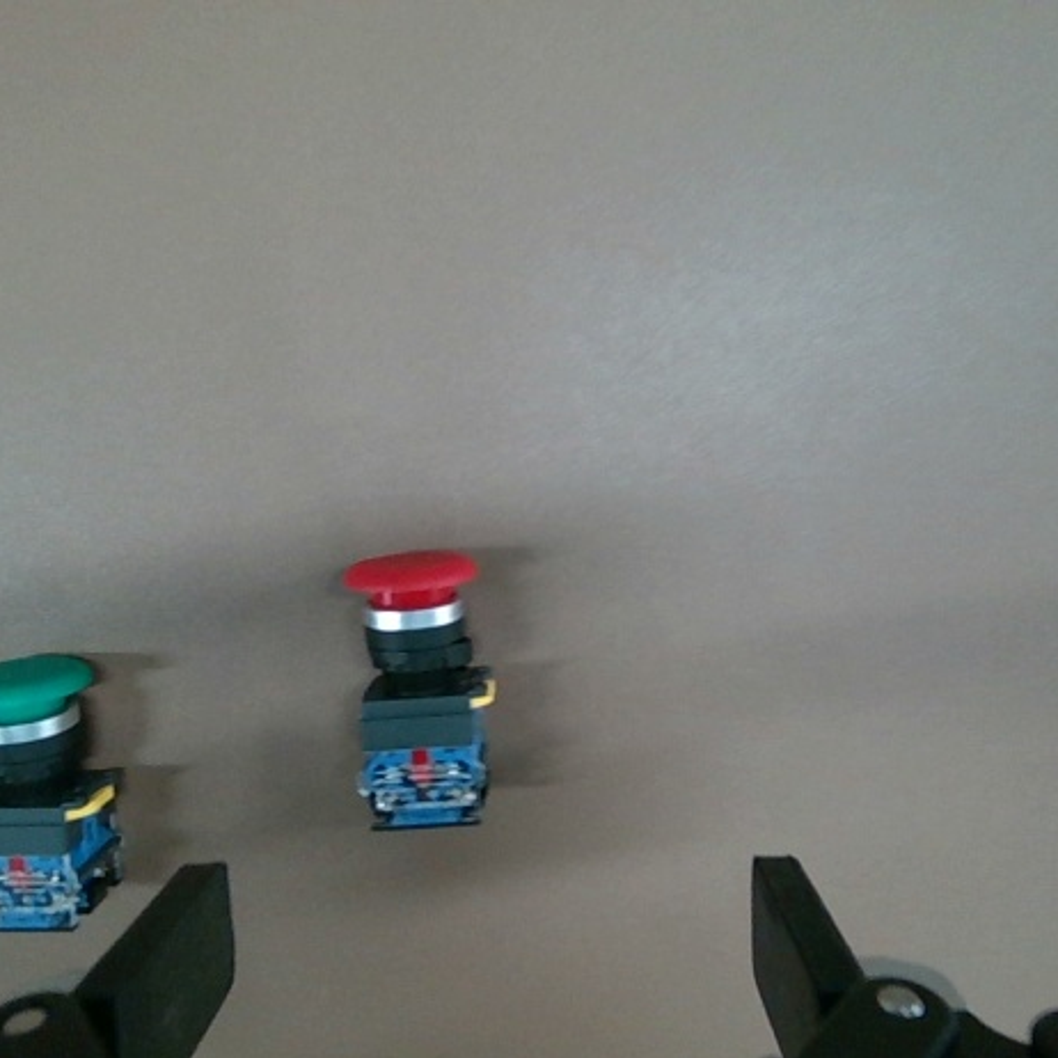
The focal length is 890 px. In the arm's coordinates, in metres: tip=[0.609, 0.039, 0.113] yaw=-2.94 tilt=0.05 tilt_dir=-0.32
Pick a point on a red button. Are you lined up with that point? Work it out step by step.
Red button: at (417, 690)
Going straight down, the gripper lands at: (529, 707)
Error right in the picture: about -0.031 m
Error up in the picture: about 0.012 m
Picture right, in the arm's axes = (cos(yaw), sin(yaw)) = (cos(-2.94), sin(-2.94)) = (-0.980, -0.200)
Picture up, in the arm's axes = (-sin(yaw), cos(yaw)) = (0.200, -0.980)
Move = error right * picture right + error up * picture up = -0.031 * (-0.980, -0.200) + 0.012 * (0.200, -0.980) = (0.033, -0.006) m
Goal = tip + move = (0.609, 0.039) + (0.033, -0.006) = (0.642, 0.033) m
Length of the move = sqrt(0.033^2 + (-0.006)^2) = 0.034 m
Lined up (within 0.02 m)? 0.034 >= 0.02, so no
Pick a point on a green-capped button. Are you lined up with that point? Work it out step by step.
Green-capped button: at (26, 782)
Going straight down, the gripper lands at: (529, 707)
Error right in the picture: about -0.148 m
Error up in the picture: about -0.015 m
Picture right, in the arm's axes = (cos(yaw), sin(yaw)) = (cos(-2.94), sin(-2.94)) = (-0.980, -0.200)
Picture up, in the arm's axes = (-sin(yaw), cos(yaw)) = (0.200, -0.980)
Move = error right * picture right + error up * picture up = -0.148 * (-0.980, -0.200) + (-0.015) * (0.200, -0.980) = (0.142, 0.044) m
Goal = tip + move = (0.609, 0.039) + (0.142, 0.044) = (0.751, 0.083) m
Length of the move = sqrt(0.142^2 + 0.044^2) = 0.149 m
Lined up (within 0.02 m)? 0.149 >= 0.02, so no
